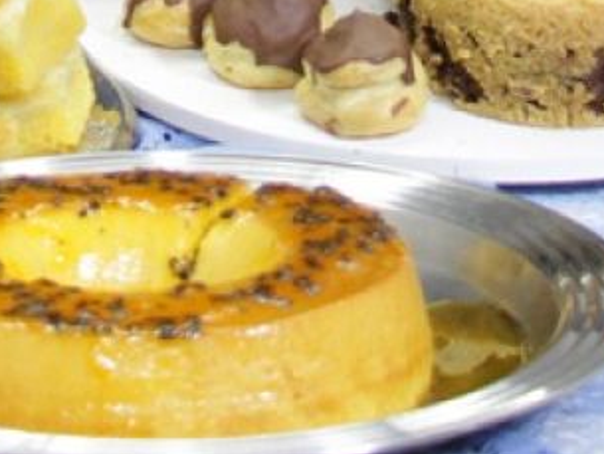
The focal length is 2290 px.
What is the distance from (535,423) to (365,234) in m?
0.11

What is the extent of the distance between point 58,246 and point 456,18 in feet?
1.53

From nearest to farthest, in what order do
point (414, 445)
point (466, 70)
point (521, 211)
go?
point (414, 445) → point (521, 211) → point (466, 70)

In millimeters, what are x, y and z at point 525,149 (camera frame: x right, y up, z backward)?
(133, 46, -1367)

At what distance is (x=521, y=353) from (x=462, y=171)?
30cm

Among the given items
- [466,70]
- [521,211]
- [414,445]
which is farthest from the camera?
[466,70]

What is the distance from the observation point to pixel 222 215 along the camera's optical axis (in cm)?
105

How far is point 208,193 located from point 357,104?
30 cm

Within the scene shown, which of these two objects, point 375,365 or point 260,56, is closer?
point 375,365

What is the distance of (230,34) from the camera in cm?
145

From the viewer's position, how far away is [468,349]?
1.07 m

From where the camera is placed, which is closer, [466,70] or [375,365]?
[375,365]

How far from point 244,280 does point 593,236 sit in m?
0.21

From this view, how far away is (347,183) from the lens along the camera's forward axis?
3.86 ft

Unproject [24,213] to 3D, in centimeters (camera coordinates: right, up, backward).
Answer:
(-13, 1, -105)

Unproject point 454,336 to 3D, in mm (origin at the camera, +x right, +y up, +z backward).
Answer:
(71, -51, -1082)

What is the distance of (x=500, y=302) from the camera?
1.10 meters

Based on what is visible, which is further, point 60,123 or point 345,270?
point 60,123

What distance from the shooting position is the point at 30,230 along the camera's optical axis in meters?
1.04

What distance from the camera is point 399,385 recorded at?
0.99 m

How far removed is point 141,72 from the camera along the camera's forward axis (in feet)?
4.83

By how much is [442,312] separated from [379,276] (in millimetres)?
113

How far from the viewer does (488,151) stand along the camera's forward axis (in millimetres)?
1363
